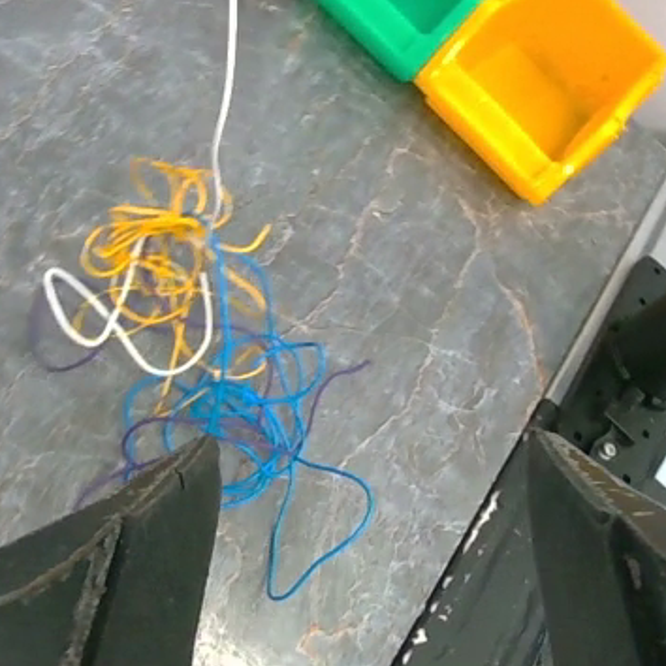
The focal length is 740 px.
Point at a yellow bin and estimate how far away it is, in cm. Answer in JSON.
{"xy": [540, 79], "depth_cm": 60.6}
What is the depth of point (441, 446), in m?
0.41
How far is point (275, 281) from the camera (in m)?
0.41
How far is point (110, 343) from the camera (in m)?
0.35
